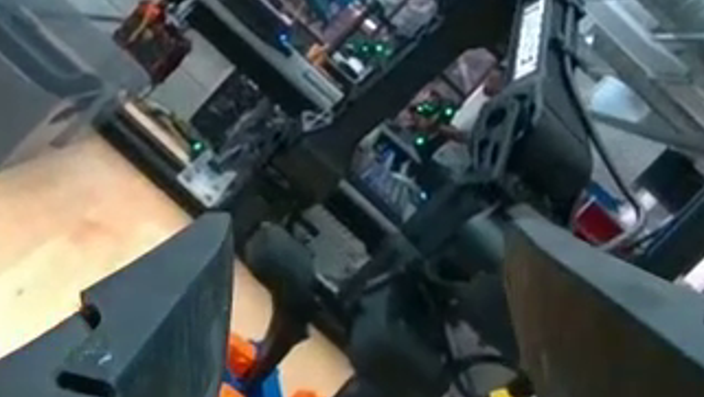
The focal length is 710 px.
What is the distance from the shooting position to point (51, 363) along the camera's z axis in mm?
63

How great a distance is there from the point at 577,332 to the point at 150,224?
62.0 cm

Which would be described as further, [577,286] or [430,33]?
[430,33]

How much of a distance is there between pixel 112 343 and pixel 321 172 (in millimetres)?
678

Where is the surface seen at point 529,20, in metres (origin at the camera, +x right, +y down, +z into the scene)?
(0.135, -0.137, 0.546)

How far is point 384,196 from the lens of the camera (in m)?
1.369

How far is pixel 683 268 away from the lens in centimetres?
79.8

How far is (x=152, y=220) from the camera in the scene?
67.4cm

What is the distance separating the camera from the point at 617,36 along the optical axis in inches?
198.85

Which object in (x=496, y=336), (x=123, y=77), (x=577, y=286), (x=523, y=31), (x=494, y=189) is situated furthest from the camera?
(x=123, y=77)

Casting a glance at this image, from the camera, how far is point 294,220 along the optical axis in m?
0.801

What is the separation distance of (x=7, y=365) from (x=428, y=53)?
654mm

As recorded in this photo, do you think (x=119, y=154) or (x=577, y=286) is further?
(x=119, y=154)

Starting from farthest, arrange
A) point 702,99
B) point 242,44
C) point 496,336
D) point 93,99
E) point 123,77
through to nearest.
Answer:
1. point 702,99
2. point 242,44
3. point 123,77
4. point 93,99
5. point 496,336

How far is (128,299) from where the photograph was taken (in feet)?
0.251

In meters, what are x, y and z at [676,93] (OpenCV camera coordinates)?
(2.275, -0.752, 5.138)

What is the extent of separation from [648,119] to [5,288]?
5.307 metres

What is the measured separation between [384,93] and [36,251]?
1.216ft

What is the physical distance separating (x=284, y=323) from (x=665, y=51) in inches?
205.34

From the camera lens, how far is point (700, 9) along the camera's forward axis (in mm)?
4842

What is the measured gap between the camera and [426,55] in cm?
69.0

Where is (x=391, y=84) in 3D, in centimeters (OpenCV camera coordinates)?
(3.8, -11.4, 70.8)

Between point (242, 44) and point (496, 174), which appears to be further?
point (242, 44)
